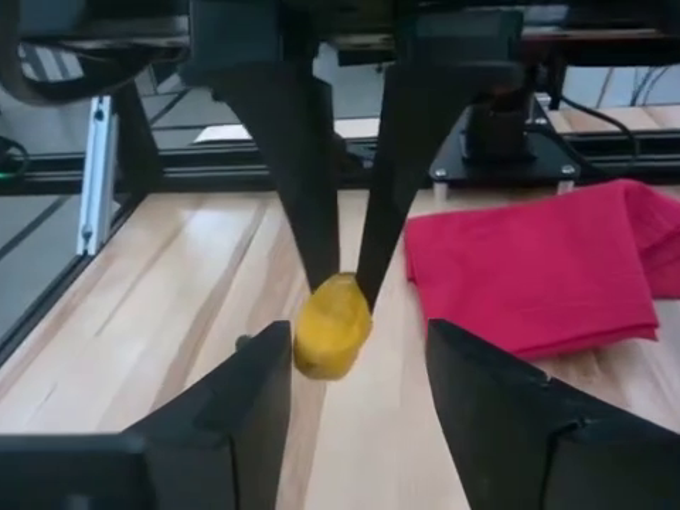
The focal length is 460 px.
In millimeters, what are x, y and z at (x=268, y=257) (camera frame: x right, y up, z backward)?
(-61, -2, -386)

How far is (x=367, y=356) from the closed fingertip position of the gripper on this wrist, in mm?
189

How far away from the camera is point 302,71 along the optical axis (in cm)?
10.7

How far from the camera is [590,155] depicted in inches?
17.91

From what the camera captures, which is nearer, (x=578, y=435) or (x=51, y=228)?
(x=578, y=435)

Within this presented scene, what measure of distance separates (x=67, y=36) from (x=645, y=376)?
0.311m

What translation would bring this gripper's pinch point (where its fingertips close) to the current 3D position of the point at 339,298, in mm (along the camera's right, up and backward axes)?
(-5, 8, -6)

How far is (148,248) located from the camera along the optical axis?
411 mm

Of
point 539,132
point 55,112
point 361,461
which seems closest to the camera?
point 361,461

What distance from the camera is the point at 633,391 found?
10.21 inches

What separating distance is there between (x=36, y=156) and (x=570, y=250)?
602mm

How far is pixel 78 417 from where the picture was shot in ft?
0.891

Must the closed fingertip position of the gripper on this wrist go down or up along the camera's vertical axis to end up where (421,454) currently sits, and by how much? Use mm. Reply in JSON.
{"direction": "down", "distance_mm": 84}

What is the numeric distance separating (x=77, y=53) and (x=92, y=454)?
0.371 feet

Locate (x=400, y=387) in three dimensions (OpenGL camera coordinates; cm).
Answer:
(3.5, -7.8, -27.3)

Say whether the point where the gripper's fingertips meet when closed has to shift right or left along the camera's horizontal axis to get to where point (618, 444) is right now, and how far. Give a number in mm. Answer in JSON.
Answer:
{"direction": "right", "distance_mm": 25}

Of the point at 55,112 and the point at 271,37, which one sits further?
the point at 55,112

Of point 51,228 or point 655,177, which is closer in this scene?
point 655,177

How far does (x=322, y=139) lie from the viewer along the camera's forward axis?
0.381 feet

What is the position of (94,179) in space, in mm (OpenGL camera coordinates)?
(-232, 71, -419)

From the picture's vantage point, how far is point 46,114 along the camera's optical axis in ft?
11.077

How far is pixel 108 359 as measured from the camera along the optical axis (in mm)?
308

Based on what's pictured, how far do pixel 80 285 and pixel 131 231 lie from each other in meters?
0.080

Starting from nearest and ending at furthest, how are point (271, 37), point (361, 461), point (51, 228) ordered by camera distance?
point (271, 37)
point (361, 461)
point (51, 228)

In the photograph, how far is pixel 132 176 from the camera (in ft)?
1.532

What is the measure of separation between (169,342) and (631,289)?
0.297 metres

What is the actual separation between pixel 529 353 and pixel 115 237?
0.371 metres
